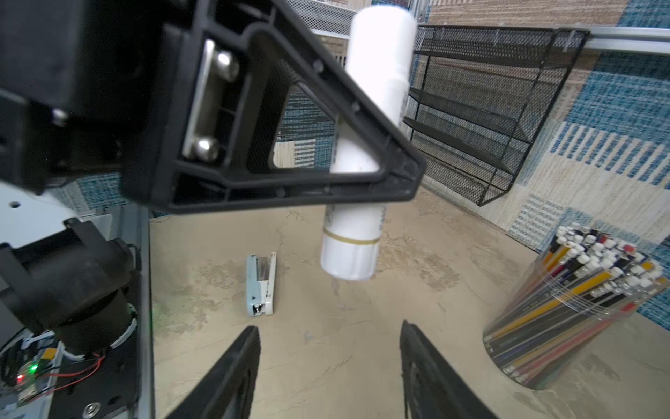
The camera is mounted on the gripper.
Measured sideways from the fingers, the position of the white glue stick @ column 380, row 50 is 18 millimetres right.
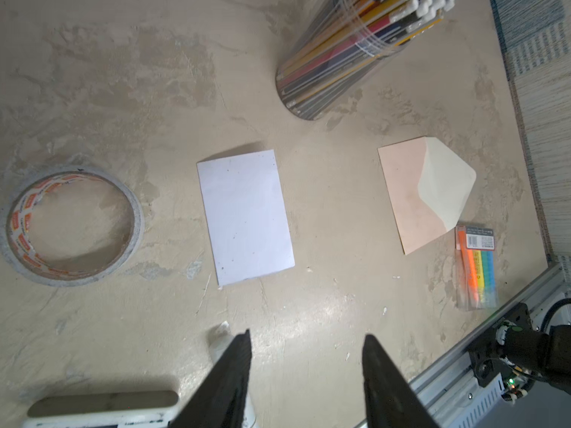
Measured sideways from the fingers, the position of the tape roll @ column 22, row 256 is 209 millimetres left.
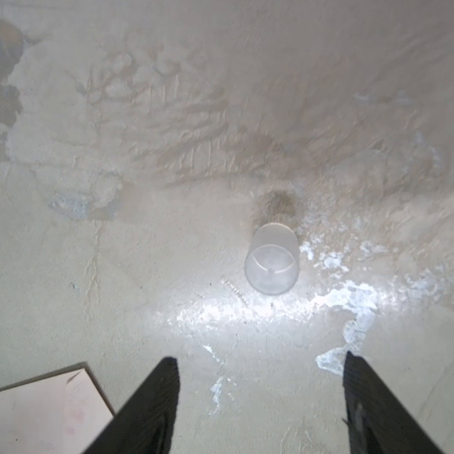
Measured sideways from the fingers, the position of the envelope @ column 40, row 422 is 153 millimetres left.
